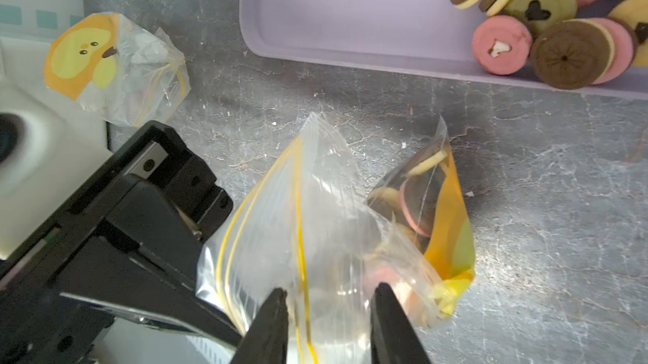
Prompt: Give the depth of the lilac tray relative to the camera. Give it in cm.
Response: ~22.3 cm

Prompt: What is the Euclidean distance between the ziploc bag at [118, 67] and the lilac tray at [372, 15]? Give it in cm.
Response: ~28.6 cm

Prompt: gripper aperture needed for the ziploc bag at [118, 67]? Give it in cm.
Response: ~11.0 cm

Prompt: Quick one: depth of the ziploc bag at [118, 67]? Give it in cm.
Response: ~33.3 cm

